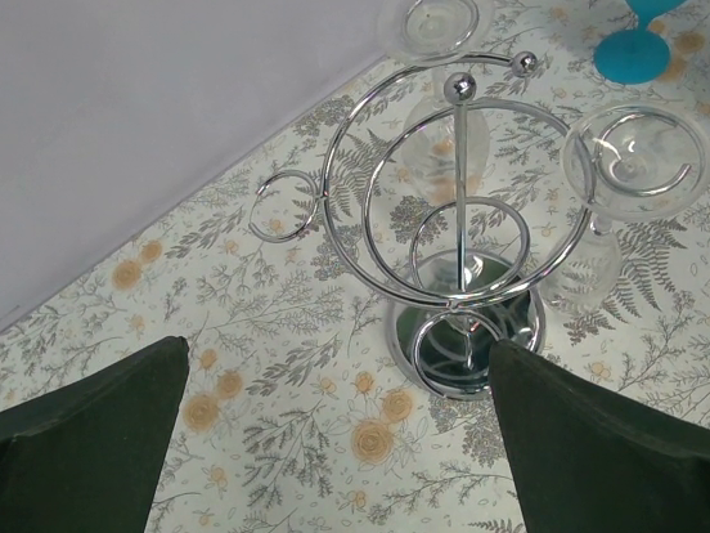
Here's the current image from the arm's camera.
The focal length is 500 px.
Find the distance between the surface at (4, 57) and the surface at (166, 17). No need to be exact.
138 mm

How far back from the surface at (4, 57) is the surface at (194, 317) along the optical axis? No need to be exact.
The gap is 146 mm.

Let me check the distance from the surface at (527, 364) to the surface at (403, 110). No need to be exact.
About 522 mm apart.

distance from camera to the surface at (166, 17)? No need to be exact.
About 460 mm from the camera.

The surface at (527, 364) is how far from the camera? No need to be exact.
About 121 mm.

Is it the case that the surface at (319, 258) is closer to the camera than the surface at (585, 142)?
No.

